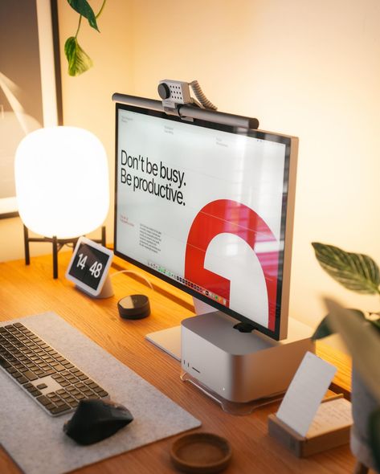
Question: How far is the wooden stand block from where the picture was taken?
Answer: 1.69 m

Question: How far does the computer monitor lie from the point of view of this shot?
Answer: 1.94 m

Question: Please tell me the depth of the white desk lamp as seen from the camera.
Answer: 2.35 m

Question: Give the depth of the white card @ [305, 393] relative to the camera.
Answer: 1.70 m

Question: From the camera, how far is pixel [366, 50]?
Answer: 2.03 m

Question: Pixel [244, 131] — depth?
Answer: 1.82 m

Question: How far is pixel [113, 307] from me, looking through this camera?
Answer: 2.29 m

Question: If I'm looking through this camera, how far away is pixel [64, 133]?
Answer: 2.37 m

